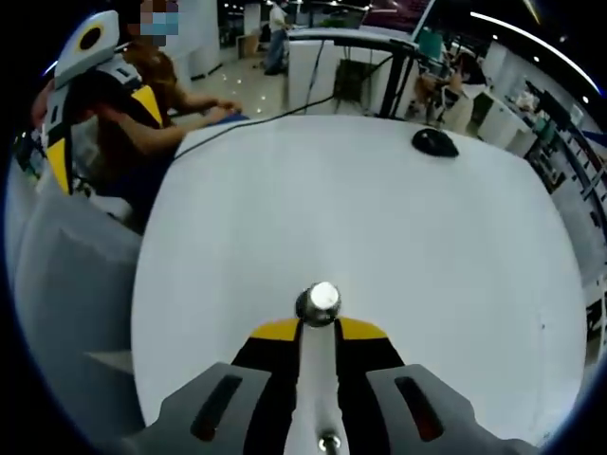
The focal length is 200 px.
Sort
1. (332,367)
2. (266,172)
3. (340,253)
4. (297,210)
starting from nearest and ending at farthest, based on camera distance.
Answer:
1. (332,367)
2. (340,253)
3. (297,210)
4. (266,172)

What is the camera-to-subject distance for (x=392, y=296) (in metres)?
0.17

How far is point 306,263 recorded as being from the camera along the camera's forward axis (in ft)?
0.62

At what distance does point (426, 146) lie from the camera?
11.30 inches

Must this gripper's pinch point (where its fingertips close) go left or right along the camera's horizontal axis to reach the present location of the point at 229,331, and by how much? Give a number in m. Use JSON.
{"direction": "left", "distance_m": 0.076}

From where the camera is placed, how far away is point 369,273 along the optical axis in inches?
7.33

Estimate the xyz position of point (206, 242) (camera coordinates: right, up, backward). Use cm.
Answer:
(-11.3, -1.2, -19.7)

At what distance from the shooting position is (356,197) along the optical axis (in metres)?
0.23

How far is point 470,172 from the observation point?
11.42 inches

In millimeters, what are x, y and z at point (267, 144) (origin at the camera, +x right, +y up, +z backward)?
(-65, 134, -284)

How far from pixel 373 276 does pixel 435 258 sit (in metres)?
0.08

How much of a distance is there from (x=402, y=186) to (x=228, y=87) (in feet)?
11.27

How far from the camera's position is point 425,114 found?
161.1 centimetres

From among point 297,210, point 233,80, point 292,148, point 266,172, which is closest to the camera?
point 297,210

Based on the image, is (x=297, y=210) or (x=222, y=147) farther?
(x=222, y=147)

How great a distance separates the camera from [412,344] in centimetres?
14.9

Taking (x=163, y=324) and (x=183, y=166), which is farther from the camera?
(x=183, y=166)

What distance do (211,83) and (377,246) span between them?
13.605 feet

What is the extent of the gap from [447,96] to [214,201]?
2043mm

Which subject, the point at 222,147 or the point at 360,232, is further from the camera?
the point at 222,147

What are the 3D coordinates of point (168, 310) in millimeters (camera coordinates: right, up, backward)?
(-144, -80, -155)

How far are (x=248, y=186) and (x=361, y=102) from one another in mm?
2146

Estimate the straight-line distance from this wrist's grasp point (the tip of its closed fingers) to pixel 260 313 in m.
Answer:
0.06

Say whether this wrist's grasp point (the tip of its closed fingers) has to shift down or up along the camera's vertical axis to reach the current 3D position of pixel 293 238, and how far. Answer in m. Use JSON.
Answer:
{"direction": "up", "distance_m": 0.055}

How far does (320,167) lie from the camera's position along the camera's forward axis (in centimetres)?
25.9

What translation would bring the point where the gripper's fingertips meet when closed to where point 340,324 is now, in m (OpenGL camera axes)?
(0.013, 0.009, 0.021)

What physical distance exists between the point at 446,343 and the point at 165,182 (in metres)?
0.42
